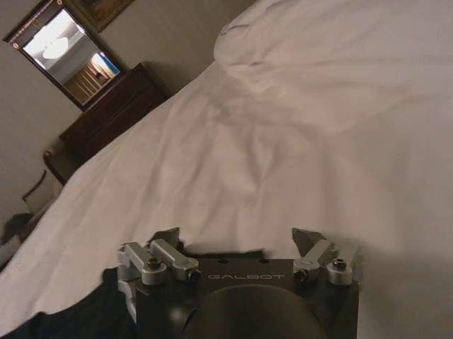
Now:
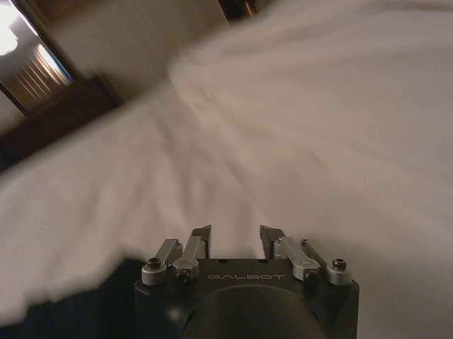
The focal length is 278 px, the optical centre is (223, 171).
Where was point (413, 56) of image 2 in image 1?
out of view
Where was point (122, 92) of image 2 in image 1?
[167, 80]
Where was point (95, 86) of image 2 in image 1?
[141, 76]
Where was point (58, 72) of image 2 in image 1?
[105, 67]
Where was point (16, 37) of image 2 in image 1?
[68, 40]
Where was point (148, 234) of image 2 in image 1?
[216, 206]
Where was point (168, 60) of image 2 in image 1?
[207, 40]
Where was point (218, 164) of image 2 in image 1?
[283, 127]
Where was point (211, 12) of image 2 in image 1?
out of view
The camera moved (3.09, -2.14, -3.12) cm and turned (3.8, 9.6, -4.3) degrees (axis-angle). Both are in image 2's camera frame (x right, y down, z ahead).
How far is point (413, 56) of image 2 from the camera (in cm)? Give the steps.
Same point in image 1: out of view, so can't triangulate
Depth by eye ≈ 22.7 cm
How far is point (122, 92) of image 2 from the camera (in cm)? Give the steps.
Same point in image 1: (167, 80)
Lens distortion: small
Corrected for the turn = (167, 80) rotated by (-3.8, -9.6, 4.3) degrees = (125, 90)
Parallax in x = 125 - 122 = 3 px, too small to triangulate
Depth by eye ≈ 311.0 cm
